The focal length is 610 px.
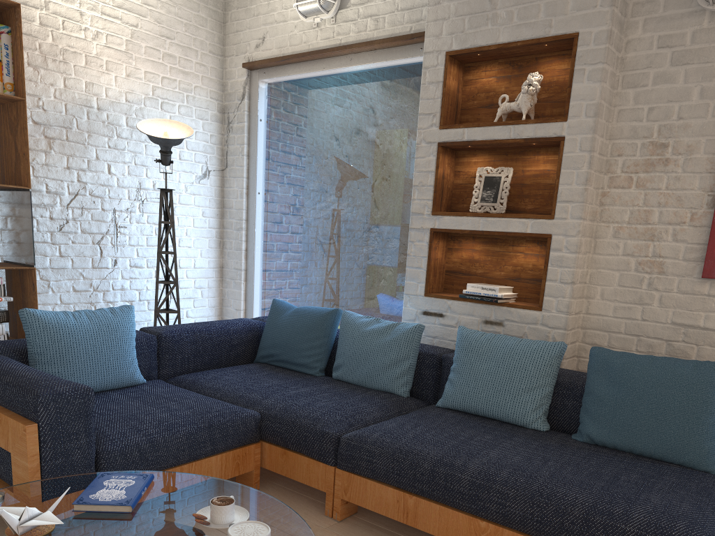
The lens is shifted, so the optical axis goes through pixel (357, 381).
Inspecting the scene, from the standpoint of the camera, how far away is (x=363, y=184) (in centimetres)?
389

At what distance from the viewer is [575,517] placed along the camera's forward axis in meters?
1.95

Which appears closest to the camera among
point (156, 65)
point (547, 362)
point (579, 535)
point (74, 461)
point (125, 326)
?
point (579, 535)

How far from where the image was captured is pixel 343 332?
10.9 feet

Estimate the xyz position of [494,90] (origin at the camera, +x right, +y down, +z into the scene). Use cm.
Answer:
(71, -152, 317)

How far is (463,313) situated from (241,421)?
1343mm

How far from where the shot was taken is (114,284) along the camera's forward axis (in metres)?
4.02

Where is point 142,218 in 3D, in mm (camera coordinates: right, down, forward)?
(-1444, -1094, 4094)

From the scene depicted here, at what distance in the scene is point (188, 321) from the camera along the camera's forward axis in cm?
454

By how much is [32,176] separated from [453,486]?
301 centimetres

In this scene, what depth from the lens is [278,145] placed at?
4.28 meters

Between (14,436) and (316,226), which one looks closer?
(14,436)

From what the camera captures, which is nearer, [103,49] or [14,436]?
[14,436]

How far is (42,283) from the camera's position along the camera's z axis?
3656 mm

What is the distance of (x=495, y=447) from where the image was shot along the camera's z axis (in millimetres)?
2375

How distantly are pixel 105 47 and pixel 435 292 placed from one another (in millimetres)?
2495

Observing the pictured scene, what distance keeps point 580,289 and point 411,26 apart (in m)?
1.78

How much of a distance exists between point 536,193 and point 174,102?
8.35ft

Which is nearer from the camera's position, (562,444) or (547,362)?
(562,444)

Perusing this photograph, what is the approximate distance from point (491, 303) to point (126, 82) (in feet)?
8.83

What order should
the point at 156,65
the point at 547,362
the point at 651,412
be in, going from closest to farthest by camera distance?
the point at 651,412 < the point at 547,362 < the point at 156,65

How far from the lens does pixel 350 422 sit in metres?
2.68

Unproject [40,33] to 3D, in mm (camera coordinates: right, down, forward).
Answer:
(-1767, -1936, 3390)
